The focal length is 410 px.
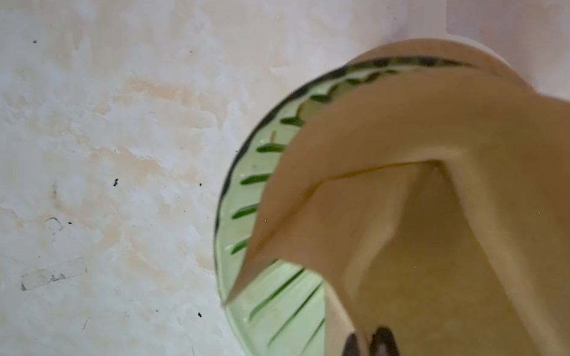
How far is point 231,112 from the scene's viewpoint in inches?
10.63

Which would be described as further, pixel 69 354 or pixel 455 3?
pixel 69 354

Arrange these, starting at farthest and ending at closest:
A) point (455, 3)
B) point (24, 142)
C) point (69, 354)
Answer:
point (69, 354)
point (24, 142)
point (455, 3)

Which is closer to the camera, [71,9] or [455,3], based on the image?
[455,3]

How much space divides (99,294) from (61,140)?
0.372 feet

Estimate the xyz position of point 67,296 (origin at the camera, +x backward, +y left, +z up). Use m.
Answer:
(-0.374, 0.161, -0.082)

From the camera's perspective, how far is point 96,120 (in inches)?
12.28

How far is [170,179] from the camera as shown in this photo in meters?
0.30

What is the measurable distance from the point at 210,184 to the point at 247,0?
0.12m

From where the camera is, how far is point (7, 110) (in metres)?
0.34

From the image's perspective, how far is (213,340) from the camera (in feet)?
1.09

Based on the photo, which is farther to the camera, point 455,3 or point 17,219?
point 17,219

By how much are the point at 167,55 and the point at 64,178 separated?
12.5cm

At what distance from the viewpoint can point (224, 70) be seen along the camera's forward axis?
0.862 feet

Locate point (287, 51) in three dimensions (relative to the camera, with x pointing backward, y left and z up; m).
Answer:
(-0.243, -0.002, 0.072)

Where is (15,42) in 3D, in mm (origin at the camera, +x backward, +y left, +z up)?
(-318, 181, 91)

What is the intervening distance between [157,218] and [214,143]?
7.3 cm

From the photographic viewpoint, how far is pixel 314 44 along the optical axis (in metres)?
0.23

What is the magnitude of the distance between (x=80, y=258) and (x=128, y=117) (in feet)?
0.39

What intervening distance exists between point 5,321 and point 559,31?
0.46 m

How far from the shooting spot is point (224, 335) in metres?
0.33

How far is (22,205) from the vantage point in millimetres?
362

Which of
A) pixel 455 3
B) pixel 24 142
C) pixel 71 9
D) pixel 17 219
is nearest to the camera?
pixel 455 3
